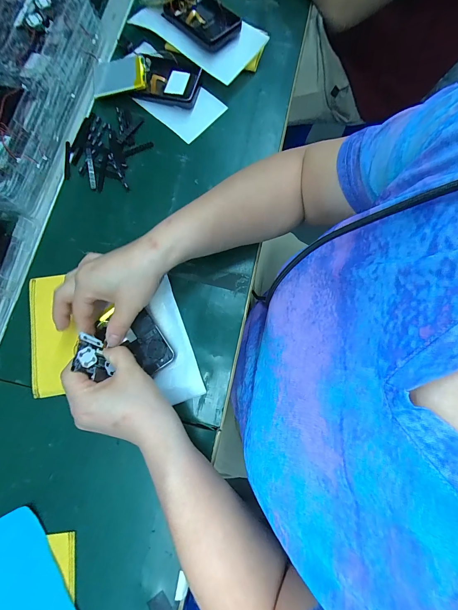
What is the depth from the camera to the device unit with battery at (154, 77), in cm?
41.3
